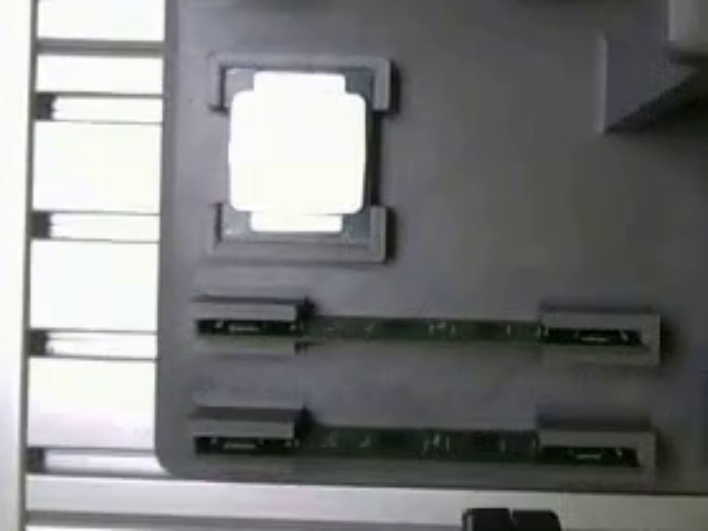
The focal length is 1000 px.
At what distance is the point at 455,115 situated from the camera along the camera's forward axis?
12.67 inches

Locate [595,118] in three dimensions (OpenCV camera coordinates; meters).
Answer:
(0.078, -0.048, 0.317)

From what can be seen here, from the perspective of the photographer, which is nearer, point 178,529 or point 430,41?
point 430,41

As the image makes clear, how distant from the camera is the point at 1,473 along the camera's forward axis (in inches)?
13.74

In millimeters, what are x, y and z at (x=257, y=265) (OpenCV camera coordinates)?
(-31, 0, 329)

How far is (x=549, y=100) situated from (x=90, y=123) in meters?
0.15

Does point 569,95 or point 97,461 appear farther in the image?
point 97,461

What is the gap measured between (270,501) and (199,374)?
0.05m

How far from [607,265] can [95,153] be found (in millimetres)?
175

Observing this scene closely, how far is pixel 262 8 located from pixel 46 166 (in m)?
0.09

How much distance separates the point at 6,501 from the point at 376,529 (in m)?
0.13

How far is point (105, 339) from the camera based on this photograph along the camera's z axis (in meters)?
0.35

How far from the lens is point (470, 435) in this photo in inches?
12.75

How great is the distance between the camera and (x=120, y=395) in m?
0.34

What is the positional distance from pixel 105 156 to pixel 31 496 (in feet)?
0.39

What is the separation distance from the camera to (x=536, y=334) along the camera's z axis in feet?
1.04

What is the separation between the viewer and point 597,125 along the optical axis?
1.041ft

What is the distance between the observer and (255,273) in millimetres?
329

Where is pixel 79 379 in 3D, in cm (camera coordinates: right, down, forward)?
(-9.2, 3.9, 34.6)

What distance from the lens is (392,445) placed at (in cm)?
32.6
